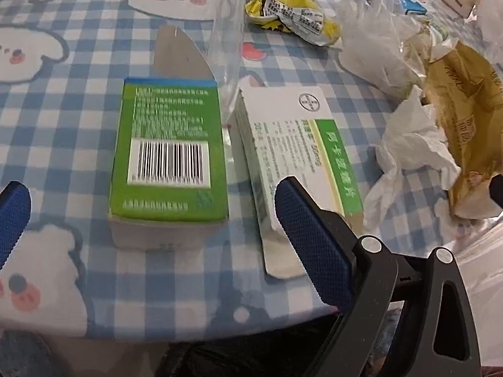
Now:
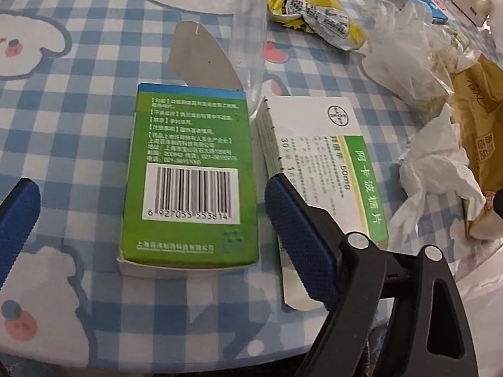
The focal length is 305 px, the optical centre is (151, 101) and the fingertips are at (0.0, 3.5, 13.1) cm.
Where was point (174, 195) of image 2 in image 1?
[153, 164]
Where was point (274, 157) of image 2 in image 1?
[249, 141]
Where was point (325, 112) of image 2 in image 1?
[297, 100]
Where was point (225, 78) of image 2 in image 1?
[199, 72]
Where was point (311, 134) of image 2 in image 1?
[282, 119]
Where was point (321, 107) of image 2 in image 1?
[293, 95]
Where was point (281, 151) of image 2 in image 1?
[254, 134]
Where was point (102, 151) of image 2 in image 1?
[97, 141]
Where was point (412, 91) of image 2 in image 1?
[386, 78]
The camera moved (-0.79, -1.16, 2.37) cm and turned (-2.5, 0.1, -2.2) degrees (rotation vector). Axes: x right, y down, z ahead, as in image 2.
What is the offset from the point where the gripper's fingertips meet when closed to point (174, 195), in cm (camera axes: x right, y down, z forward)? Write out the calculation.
Same point in image 1: (153, 164)
Lens distortion: small
Corrected for the turn = (153, 164) rotated by (2.5, -0.1, 2.2) degrees = (150, 150)
Disparity in y = 150 - 195 = -45 px
Pixels from centre = 150 - 101 = 49 px
Depth = (focal length * move down - pixels from centre * move ahead) / disparity = (305 * (-1.16) - 49 * 2.37) / (-45) = (-353.8 - 116.13) / (-45) = -469.93 / (-45) = 10.4 cm
Right of the camera = (x - centre x) * depth / focal length = (174 - 151) * 10.4 / 305 = 0.8 cm
Down from the camera = (y - centre y) * depth / focal length = (195 - 101) * 10.4 / 305 = 3.2 cm
From the fingertips = (right, down, depth) - fingertips = (0.8, 3.2, 10.4) - (0.0, 3.5, 13.1) = (0.8, -0.3, -2.7) cm
Is that point where the fingertips would close? maybe
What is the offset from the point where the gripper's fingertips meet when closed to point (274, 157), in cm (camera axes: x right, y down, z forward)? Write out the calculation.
Same point in image 1: (249, 141)
Lens distortion: too large to triangulate
Estimated depth ≈ 14.5 cm
Right of the camera ≈ 6.3 cm
Down from the camera ≈ 2.9 cm
From the fingertips = (right, down, depth) - fingertips = (6.3, 2.9, 14.5) - (0.0, 3.5, 13.1) = (6.3, -0.6, 1.4) cm
Is that point where the fingertips would close? no
